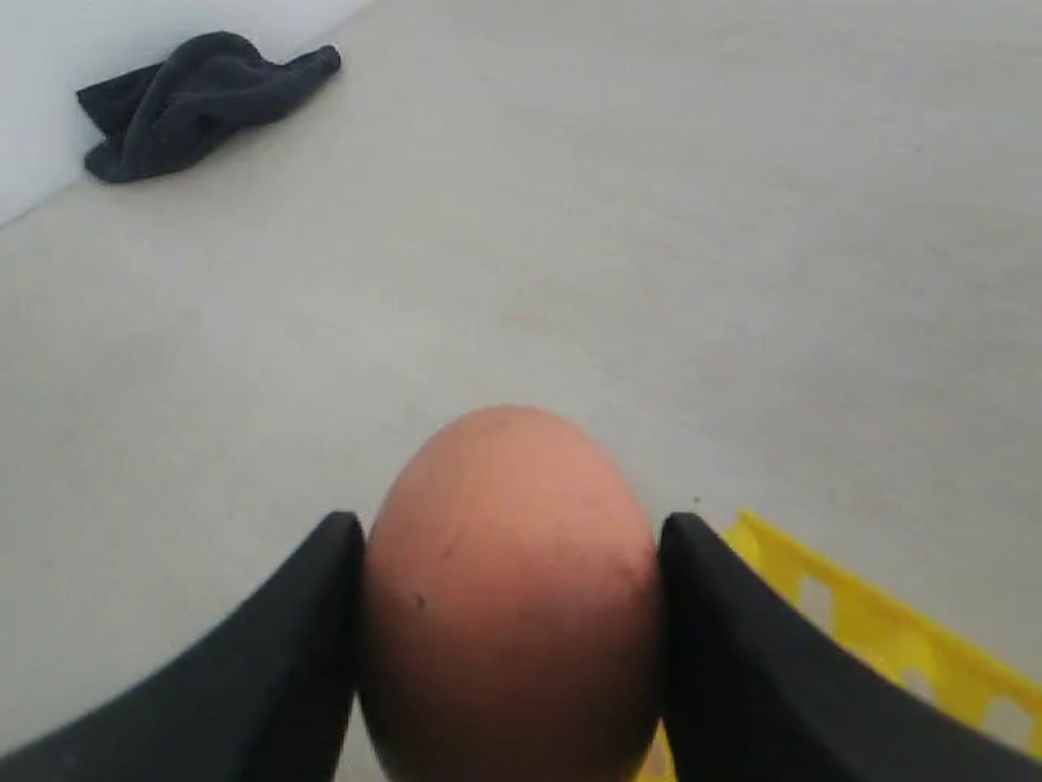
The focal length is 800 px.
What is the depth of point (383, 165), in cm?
53.7
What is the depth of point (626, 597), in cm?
10.1
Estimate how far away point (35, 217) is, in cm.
65.0
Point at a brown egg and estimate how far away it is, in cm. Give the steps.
Position in the image: (512, 603)
Opposite edges: (363, 594), (660, 594)
Apparent span = 660 - 363 = 297 px
Actual span ≈ 3.8 cm
Depth = focal length × actual span / apparent span = 800 × 3.8 / 297 = 10.2 cm
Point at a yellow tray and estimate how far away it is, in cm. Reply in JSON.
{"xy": [899, 642], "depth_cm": 19.3}
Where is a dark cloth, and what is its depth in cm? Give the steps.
Position in the image: (165, 114)
Opposite edges: (183, 45), (226, 140)
Apparent span = √((226 - 183)² + (140 - 45)²) = 104 px
Actual span ≈ 8.0 cm
Depth = focal length × actual span / apparent span = 800 × 8.0 / 104 = 61.5 cm
